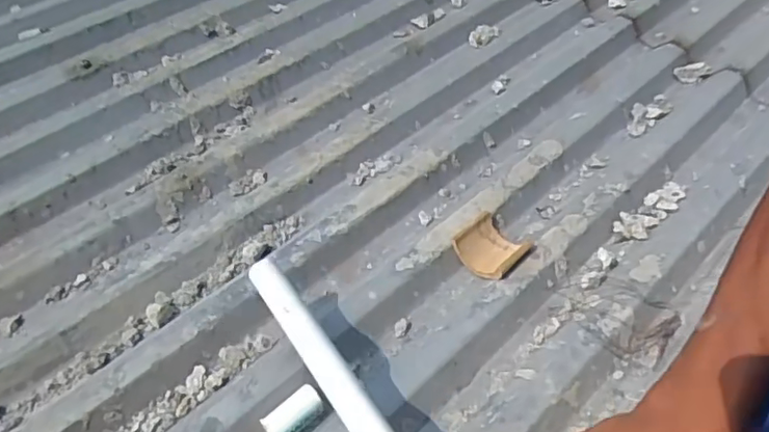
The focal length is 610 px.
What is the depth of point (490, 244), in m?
0.60
